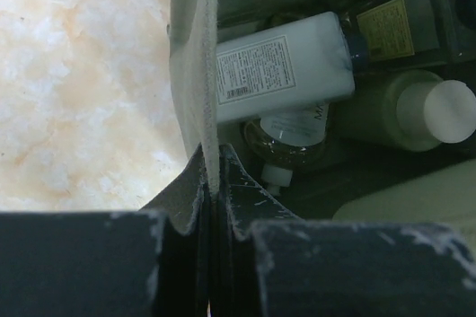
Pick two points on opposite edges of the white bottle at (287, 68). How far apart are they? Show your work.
True span ~ 7.4 cm
Endpoints: (277, 27), (298, 109)
Span in pixels = sqrt((298 - 277)**2 + (109 - 27)**2) = 85 px
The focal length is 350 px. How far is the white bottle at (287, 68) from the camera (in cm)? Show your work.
Depth = focal length * true span / span in pixels = 350 * 7.4 / 85 = 30.5 cm
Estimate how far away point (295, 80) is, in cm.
29.8
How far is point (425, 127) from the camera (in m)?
0.26
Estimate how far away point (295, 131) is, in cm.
34.8
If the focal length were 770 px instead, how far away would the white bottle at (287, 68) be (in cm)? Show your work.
Depth = focal length * true span / span in pixels = 770 * 7.4 / 85 = 67.0 cm
